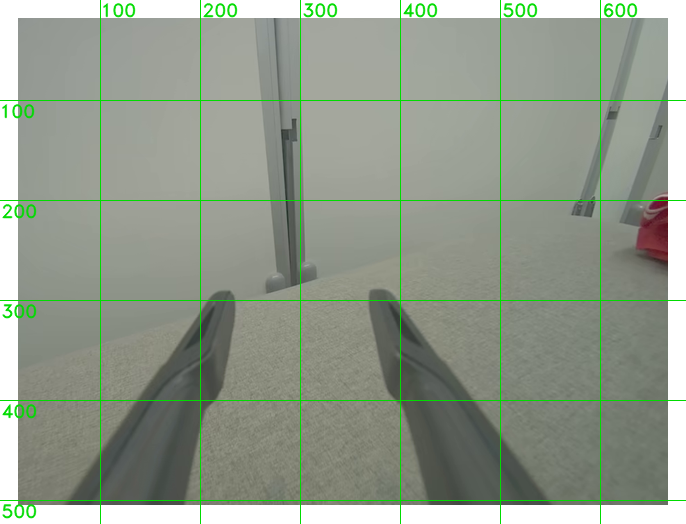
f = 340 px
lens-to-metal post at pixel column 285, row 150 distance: 58 cm.
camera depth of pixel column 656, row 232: 37 cm.
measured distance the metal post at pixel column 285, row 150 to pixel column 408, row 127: 26 cm.
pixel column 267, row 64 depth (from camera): 50 cm.
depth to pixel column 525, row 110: 86 cm.
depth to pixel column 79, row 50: 37 cm.
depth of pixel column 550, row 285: 33 cm.
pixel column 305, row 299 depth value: 31 cm.
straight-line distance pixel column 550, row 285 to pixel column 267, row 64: 47 cm.
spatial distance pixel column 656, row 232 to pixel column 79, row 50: 67 cm.
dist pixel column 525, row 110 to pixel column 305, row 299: 82 cm.
